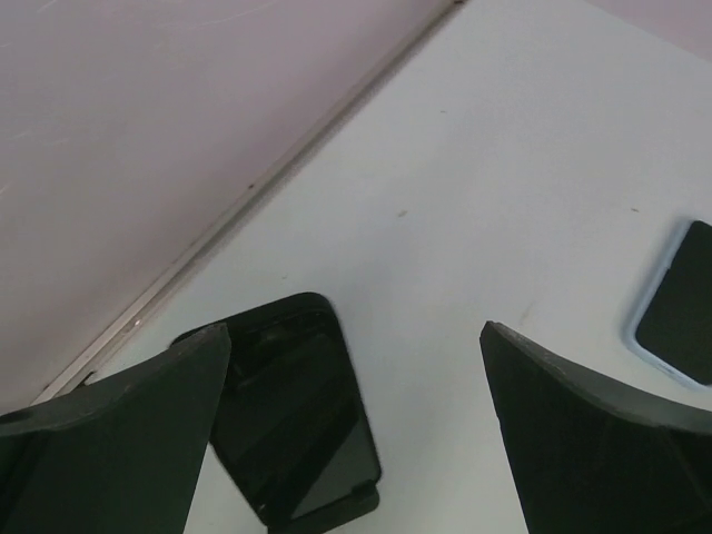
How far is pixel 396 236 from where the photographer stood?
1.290 ft

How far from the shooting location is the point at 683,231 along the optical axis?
401 mm

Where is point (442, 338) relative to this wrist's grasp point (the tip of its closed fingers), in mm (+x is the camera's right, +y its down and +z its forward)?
(70, 39, 210)

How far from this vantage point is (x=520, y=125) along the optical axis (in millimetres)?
444

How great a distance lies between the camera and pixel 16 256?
286 mm

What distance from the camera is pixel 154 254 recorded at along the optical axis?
1.309 feet

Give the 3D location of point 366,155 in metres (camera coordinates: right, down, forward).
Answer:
(0.007, -0.113, 0.426)

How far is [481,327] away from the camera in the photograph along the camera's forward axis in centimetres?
36.3

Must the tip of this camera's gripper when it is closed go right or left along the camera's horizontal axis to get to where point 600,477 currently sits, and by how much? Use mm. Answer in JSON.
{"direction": "right", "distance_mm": 44}

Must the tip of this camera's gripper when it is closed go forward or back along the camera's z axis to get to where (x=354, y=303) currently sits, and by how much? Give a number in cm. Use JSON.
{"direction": "forward", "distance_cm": 22.0}

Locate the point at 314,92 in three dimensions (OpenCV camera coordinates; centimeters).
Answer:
(-4.8, -18.6, 45.3)

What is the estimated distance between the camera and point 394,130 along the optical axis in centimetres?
43.8

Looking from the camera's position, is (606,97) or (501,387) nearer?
(501,387)

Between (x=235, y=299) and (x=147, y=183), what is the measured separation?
0.116m

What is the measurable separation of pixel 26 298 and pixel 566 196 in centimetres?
46.0

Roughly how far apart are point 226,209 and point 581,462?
421 mm

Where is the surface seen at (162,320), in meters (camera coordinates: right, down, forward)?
(-0.165, 0.042, 0.363)

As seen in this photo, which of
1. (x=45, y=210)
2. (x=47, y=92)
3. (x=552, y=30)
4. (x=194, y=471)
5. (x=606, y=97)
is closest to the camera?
(x=194, y=471)

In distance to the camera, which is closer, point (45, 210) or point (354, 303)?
point (45, 210)

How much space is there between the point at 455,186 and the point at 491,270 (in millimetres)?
90

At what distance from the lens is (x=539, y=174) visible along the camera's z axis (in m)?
0.422

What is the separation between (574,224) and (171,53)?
360 mm

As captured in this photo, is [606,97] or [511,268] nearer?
[511,268]

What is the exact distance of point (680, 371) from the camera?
0.342 m

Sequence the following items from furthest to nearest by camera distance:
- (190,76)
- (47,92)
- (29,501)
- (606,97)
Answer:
(606,97) > (190,76) > (47,92) > (29,501)

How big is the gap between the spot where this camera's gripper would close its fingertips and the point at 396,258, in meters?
0.240
